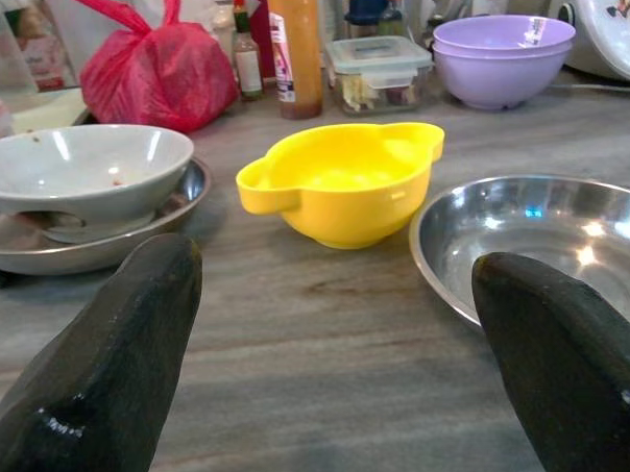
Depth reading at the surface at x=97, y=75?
47.0 centimeters or so.

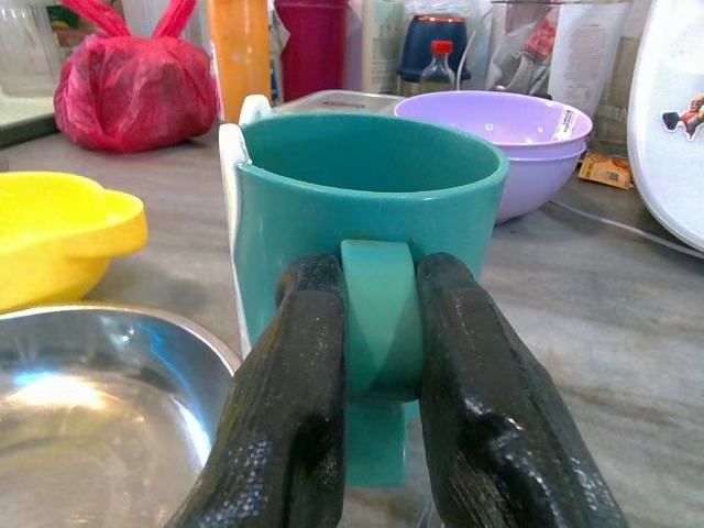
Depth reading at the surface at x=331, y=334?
6.6 centimeters or so.

